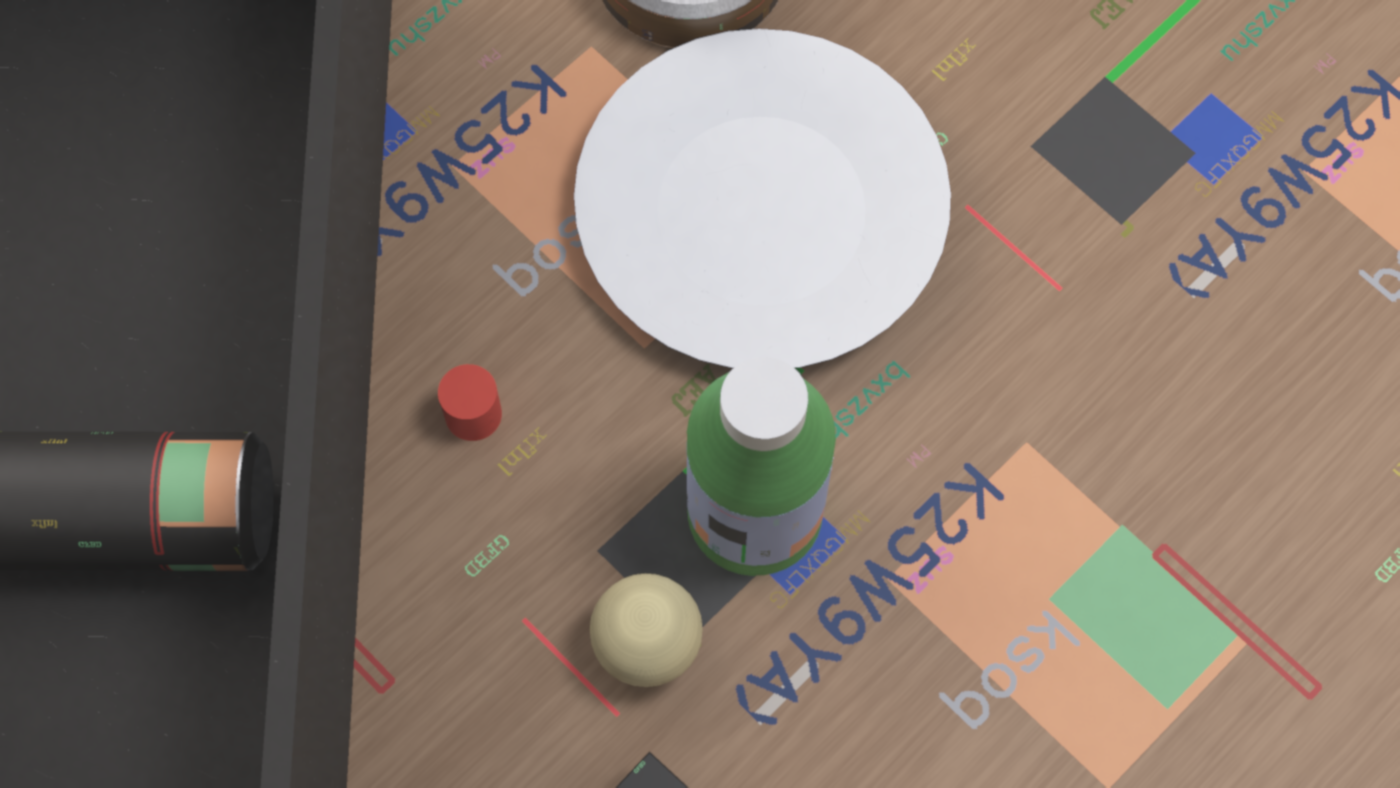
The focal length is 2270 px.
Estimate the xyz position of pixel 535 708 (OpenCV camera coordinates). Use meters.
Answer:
(-0.063, 0.121, 0.872)

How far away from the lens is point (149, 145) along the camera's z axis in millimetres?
954

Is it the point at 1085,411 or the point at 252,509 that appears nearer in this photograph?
the point at 252,509

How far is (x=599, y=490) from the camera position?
903mm

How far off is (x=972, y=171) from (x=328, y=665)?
0.34 meters

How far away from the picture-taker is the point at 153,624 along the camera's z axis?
88.1 centimetres

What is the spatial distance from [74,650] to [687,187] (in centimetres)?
30.9

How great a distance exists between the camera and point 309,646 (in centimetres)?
77.7

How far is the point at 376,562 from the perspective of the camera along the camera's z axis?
0.89 m

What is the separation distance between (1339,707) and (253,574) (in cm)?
42.4

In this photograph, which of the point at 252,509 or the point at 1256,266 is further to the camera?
the point at 1256,266

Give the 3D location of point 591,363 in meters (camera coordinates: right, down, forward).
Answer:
(-0.044, -0.012, 0.922)

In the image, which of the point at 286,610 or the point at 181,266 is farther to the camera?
the point at 181,266

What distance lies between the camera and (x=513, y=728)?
0.87 metres

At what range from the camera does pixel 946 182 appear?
0.93 meters

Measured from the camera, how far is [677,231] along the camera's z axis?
3.080 ft

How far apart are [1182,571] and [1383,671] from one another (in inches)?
3.35
